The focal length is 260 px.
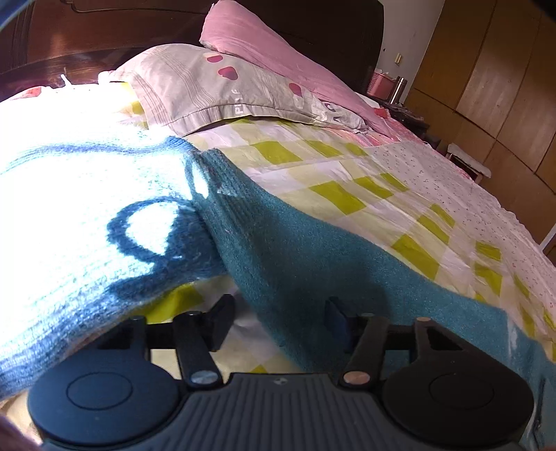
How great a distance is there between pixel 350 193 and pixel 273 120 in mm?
212

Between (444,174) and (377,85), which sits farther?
(377,85)

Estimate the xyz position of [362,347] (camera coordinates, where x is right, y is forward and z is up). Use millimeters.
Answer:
(26, 75, -33)

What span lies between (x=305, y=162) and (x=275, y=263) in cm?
20.4

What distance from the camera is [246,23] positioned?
0.479 m

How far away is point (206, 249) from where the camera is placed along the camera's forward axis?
142mm

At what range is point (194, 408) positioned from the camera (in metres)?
0.048

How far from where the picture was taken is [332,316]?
120 mm

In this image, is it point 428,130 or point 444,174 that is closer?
point 444,174

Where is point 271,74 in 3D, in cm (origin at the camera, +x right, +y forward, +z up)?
(-1.6, 41.6, 31.5)

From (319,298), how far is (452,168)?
3.276 feet

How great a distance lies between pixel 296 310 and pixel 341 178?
23.4cm

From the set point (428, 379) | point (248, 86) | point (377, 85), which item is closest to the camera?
point (428, 379)

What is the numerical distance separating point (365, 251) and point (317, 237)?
37mm

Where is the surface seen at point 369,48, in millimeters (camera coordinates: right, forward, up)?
(439, 958, 953)

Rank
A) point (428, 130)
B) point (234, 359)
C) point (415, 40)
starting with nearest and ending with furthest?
point (234, 359) → point (415, 40) → point (428, 130)

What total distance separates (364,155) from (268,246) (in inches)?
15.44

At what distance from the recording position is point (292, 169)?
30.0 centimetres

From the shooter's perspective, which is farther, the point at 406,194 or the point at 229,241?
the point at 406,194

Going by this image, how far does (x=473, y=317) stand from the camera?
16.2 cm

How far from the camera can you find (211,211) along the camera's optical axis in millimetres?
147

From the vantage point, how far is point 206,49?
368 millimetres

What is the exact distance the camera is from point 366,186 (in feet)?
1.138
